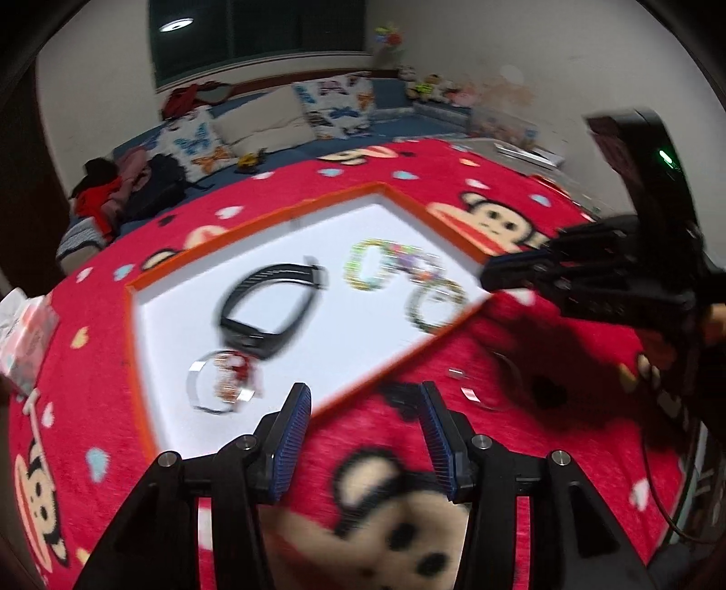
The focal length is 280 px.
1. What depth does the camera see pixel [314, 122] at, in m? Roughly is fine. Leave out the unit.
1.47
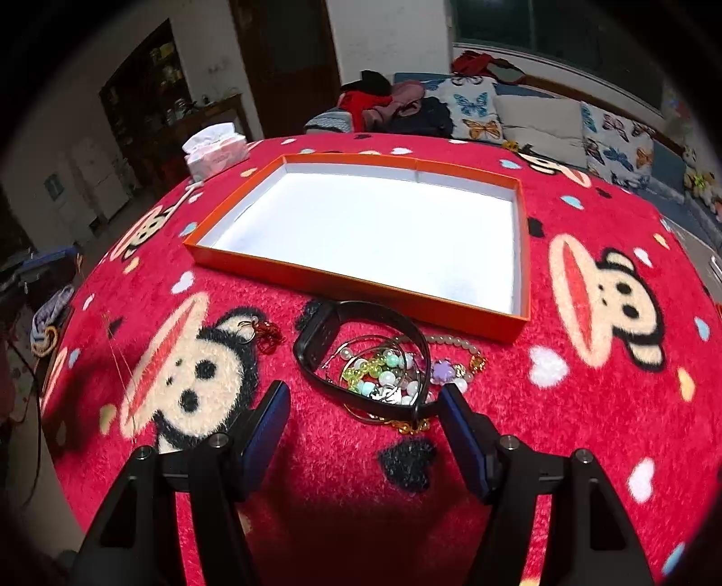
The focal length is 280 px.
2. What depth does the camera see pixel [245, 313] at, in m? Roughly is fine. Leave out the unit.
0.21
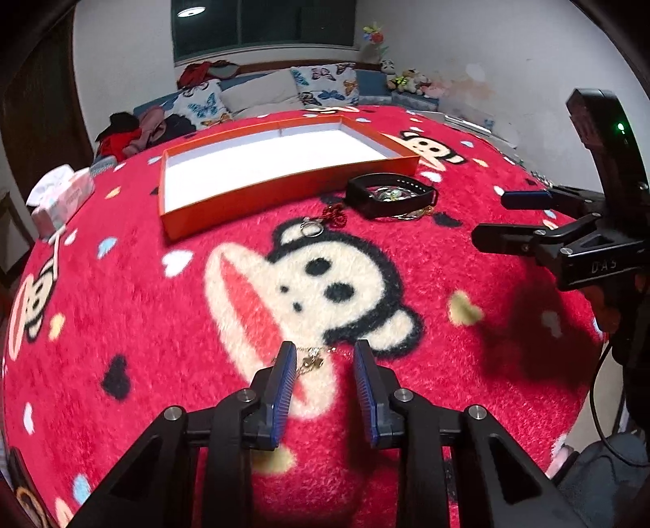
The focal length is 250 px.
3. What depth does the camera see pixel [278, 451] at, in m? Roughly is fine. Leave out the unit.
0.11
